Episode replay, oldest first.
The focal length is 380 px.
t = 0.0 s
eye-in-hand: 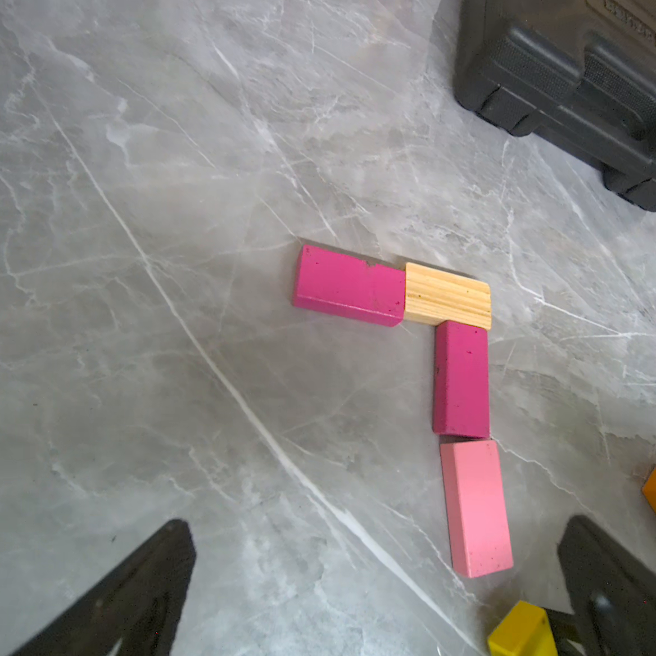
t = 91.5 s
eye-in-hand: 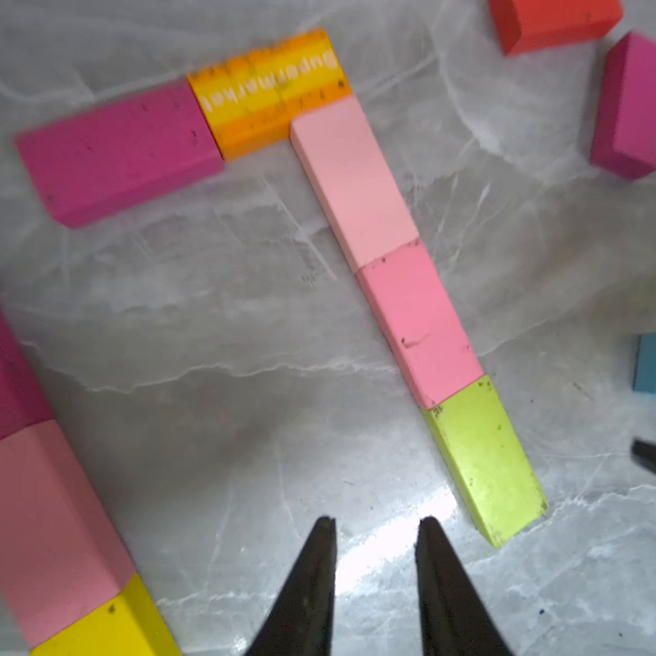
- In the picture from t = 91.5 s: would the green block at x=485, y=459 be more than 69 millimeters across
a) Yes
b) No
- b
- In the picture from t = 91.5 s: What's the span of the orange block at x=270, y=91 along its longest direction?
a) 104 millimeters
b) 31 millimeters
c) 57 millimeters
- c
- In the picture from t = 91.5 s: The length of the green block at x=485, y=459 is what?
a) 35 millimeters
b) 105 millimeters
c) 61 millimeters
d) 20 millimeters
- c
